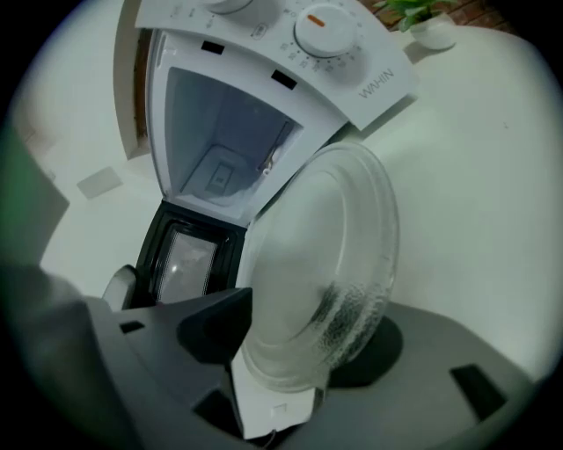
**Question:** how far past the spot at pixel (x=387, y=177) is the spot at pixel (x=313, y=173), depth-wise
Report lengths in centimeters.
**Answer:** roughly 8.5 cm

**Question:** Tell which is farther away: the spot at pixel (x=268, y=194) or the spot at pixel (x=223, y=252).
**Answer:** the spot at pixel (x=223, y=252)

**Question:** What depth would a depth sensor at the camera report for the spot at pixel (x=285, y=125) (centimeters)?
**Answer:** roughly 28.4 cm

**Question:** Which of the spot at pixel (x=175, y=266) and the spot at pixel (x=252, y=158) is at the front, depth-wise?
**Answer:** the spot at pixel (x=175, y=266)

